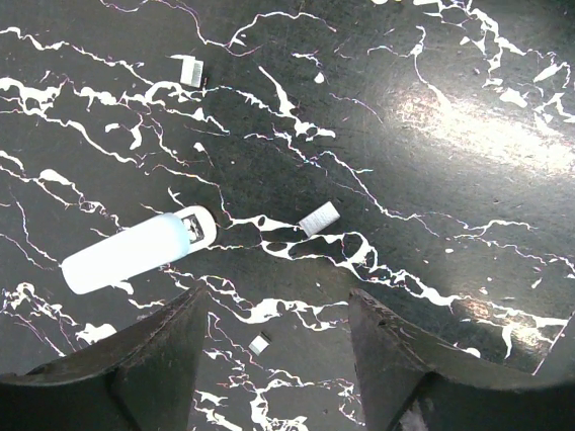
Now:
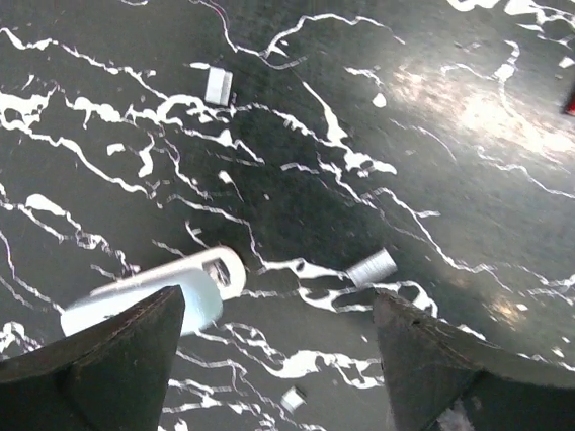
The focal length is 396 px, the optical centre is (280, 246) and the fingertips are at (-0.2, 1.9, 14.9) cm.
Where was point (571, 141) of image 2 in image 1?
[475, 104]
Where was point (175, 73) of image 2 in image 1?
[159, 64]
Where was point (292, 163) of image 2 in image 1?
[252, 132]
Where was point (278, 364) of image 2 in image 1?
[246, 311]
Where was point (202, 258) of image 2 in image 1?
[180, 216]
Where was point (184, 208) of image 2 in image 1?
[166, 175]
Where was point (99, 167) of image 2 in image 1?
[99, 143]
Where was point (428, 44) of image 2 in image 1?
[355, 30]
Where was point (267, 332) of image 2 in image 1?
[236, 281]
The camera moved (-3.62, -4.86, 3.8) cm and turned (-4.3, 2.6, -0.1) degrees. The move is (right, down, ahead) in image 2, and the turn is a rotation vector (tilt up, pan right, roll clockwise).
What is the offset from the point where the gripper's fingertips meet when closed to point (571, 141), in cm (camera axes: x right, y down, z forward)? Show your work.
Match in image 1: (475, 104)
Lens distortion: small
Without the rotation = (475, 104) rotated by (4.3, -2.6, 0.1) degrees = (459, 73)
Shift in x = 459 - 571 = -112 px
Pixels from centre = 459 - 280 = 179 px
Depth = (focal length × move right - pixels from centre × move ahead) / shift = (396 × (-3.62) - 179 × 3.8) / (-112) = (-1433.52 - 680.2) / (-112) = -2113.72 / (-112) = 18.9 cm
Right of the camera ≈ 14.1 cm
Down from the camera ≈ -5.1 cm
Offset = (right, down, depth) - fingertips = (14.1, -5.1, 18.9) - (-0.2, 1.9, 14.9) = (14.3, -7.0, 4.0) cm
Between the fingers? no
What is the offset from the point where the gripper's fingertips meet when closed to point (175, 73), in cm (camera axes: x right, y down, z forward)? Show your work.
Match in image 1: (159, 64)
Lens distortion: small
Without the rotation = (159, 64) rotated by (4.3, -2.6, 0.1) degrees = (134, 23)
Shift in y = 23 - 73 = -50 px
Pixels from centre = 23 - 246 = -223 px
Depth = (focal length × move down - pixels from centre × move ahead) / shift = (396 × (-4.86) - (-223) × 3.8) / (-50) = (-1924.56 - (-847.4)) / (-50) = -1077.16 / (-50) = 21.5 cm
Right of the camera = (x - centre x) × depth / focal length = (175 - 280) × 21.5 / 396 = -5.7 cm
Down from the camera = (y - centre y) × depth / focal length = (73 - 246) × 21.5 / 396 = -9.4 cm
Offset = (right, down, depth) - fingertips = (-5.7, -9.4, 21.5) - (-0.2, 1.9, 14.9) = (-5.5, -11.3, 6.6) cm
Between the fingers? no
